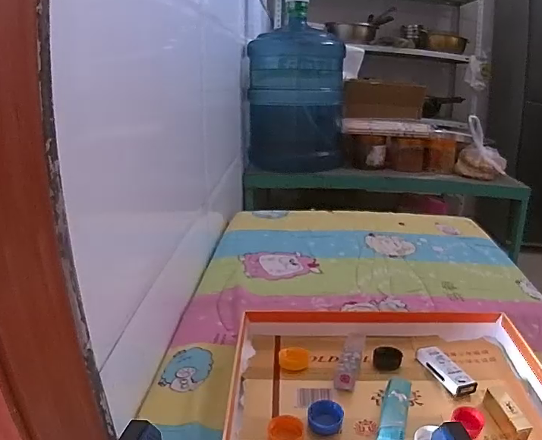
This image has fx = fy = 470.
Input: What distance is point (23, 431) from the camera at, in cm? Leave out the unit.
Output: 23.5
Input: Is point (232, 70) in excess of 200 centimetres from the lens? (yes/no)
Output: no
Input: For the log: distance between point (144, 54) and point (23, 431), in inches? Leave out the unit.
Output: 13.7
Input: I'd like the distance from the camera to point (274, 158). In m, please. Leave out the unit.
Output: 1.277
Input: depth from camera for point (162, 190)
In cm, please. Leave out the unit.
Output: 50.8
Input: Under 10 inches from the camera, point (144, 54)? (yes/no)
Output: no
